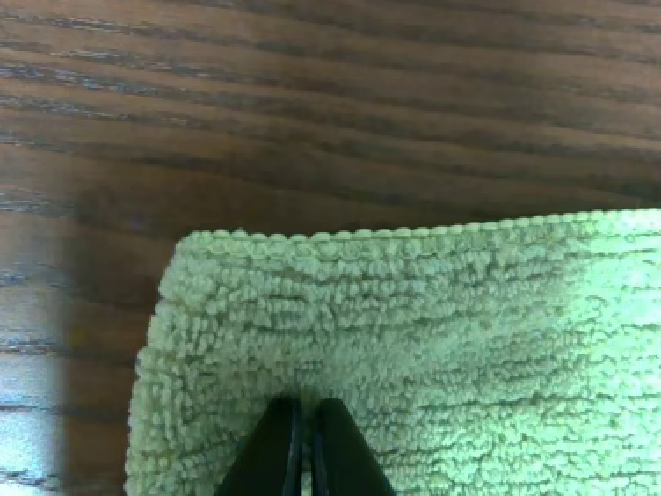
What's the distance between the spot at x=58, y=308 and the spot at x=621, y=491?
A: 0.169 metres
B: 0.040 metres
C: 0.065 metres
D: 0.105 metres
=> D
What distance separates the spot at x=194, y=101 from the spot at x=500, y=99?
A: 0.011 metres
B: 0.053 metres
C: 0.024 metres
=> B
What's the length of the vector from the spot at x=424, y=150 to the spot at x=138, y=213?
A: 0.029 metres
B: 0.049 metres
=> B
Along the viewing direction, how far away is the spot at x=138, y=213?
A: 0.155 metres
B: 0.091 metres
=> B
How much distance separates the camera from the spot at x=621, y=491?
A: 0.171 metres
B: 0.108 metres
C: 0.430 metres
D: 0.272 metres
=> B
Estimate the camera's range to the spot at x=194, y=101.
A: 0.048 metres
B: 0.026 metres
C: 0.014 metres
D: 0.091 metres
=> D
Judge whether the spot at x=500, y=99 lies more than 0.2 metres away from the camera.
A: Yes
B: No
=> B
